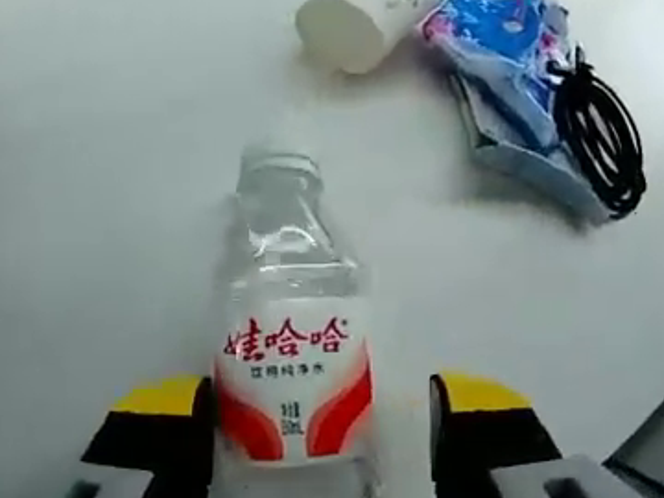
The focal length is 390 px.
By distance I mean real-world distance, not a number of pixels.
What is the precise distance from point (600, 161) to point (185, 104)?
0.869 ft

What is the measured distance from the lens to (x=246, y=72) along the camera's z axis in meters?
0.199

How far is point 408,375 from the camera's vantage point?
0.170 m

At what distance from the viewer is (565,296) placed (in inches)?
7.89

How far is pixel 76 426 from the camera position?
13.2 cm

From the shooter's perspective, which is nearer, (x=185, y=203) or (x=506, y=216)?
(x=185, y=203)

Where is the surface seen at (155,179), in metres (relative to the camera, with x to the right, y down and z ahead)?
(-0.084, -0.032, 0.171)

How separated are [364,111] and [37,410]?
0.229 metres

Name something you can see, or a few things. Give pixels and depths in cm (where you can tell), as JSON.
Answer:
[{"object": "blue plastic packet", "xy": [504, 47], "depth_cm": 21.0}, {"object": "round white table", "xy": [91, 83], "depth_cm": 17.7}, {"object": "coiled black cable", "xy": [604, 133]}]

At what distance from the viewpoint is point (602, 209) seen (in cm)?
19.8

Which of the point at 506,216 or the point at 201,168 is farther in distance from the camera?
the point at 506,216

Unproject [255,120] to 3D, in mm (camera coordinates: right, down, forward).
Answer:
(-40, -66, 191)

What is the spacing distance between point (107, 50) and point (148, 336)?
170 mm

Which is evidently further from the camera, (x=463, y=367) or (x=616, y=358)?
(x=616, y=358)

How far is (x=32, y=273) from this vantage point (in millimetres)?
145

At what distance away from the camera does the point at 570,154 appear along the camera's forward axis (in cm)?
21.9

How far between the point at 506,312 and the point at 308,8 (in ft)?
0.627

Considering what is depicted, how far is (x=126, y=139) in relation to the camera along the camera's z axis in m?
0.174
